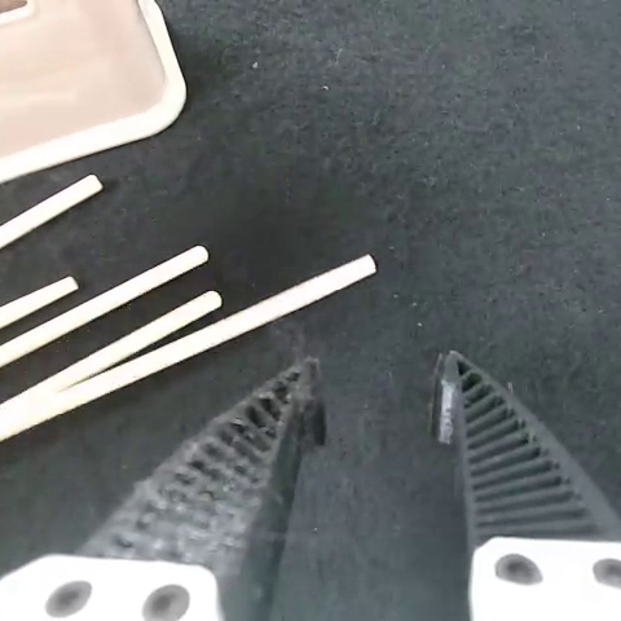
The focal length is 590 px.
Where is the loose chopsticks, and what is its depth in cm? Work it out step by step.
Pixel: (154, 333)
Endpoints: (42, 392), (219, 296)
Size in pixels = √((219 − 42)² + (392 − 296)²) = 201 px
Real size ≈ 6.0 cm
Distance from the camera = focal length × real size / size in pixels = 590 × 6.0 / 201 = 17.6 cm
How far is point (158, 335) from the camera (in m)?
0.18
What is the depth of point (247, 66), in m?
0.22
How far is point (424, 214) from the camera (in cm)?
19.7
